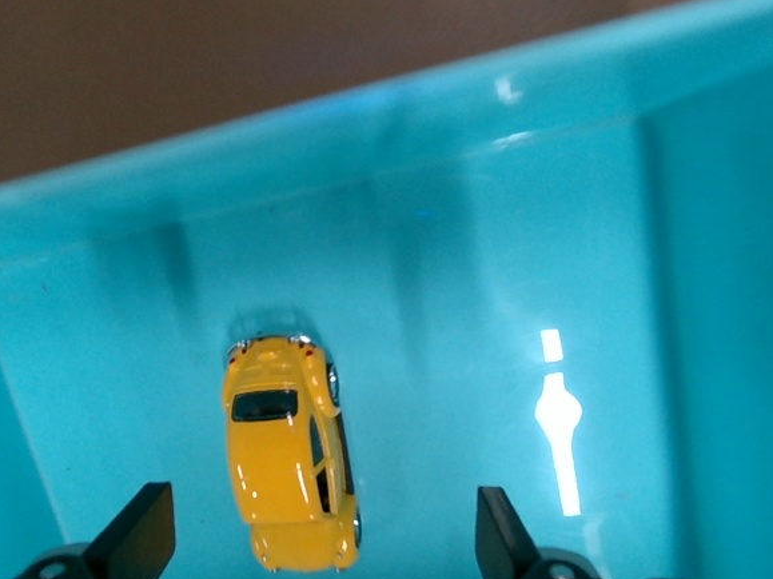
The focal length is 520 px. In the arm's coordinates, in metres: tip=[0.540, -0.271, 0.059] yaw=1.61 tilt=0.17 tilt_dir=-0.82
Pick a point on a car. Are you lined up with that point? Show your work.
Car: at (290, 452)
Spot straight below the gripper: (357, 413)
Gap right in the image ≈ -0.020 m
Gap up in the image ≈ 0.000 m
Image right, in the arm's axes = (cos(yaw), sin(yaw)) = (cos(1.61), sin(1.61)) = (-0.039, 0.999)
Image up, in the arm's axes = (-sin(yaw), cos(yaw)) = (-0.999, -0.039)
Move = gap right × image right + gap up × image up = -0.020 × (-0.039, 0.999) + 0.000 × (-0.999, -0.039) = (0.001, -0.020) m
Target = tip + move = (0.540, -0.271) + (0.001, -0.020) = (0.541, -0.291) m
Distance to move = √(0.001² + (-0.020)²) = 0.02002 m
Lined up (within 0.02 m)? 0.02002 ≥ 0.02, so no
